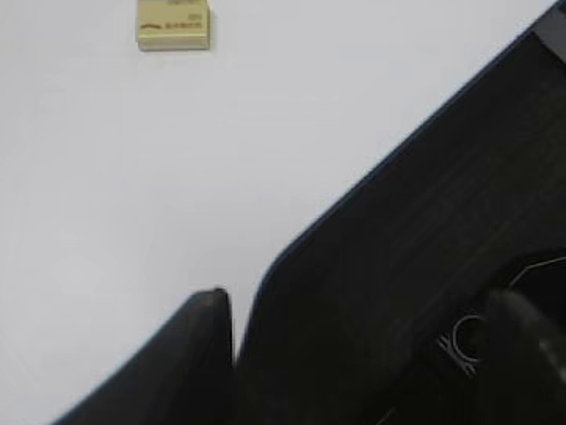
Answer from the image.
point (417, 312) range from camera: 97.3 cm
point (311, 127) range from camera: 34.1 cm
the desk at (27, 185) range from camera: 33.4 cm
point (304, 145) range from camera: 33.9 cm
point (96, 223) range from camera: 32.9 cm
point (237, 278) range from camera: 32.3 cm
